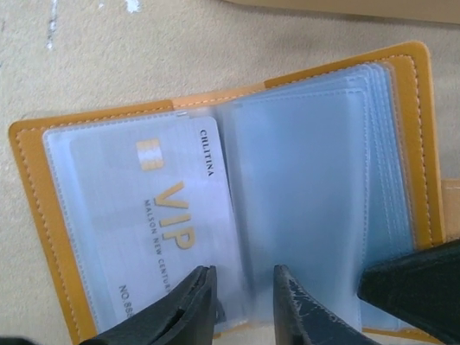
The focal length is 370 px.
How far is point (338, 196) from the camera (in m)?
0.125
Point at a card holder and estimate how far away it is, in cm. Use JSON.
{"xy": [329, 166], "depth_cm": 12.4}
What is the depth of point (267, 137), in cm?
13.6
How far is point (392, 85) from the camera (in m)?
0.108
